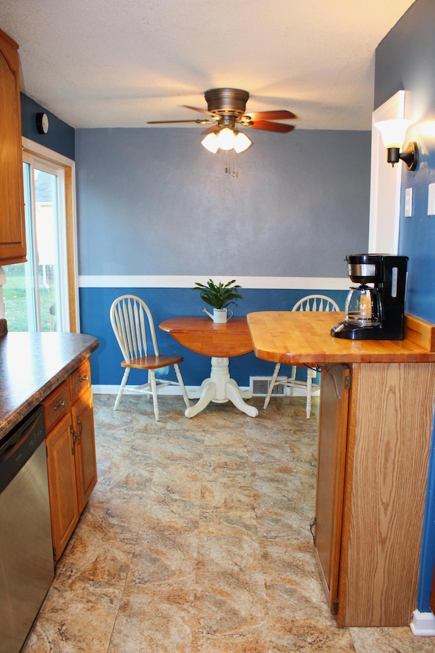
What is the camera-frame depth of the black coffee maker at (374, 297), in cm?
198.2
